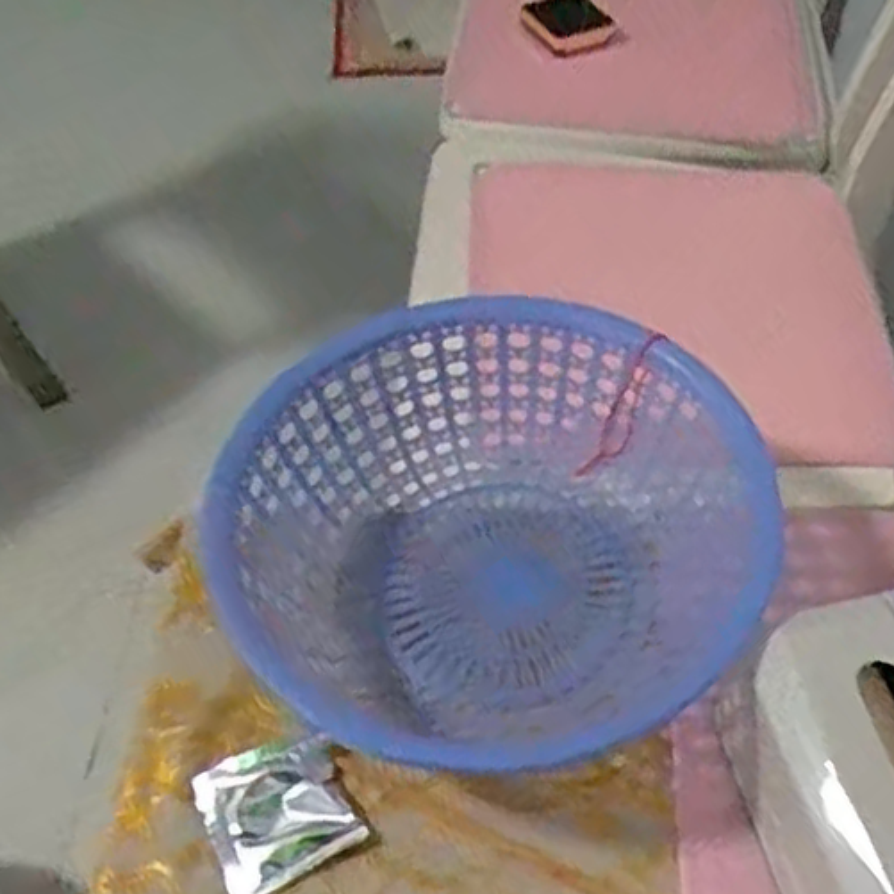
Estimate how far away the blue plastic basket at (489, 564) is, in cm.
66.7
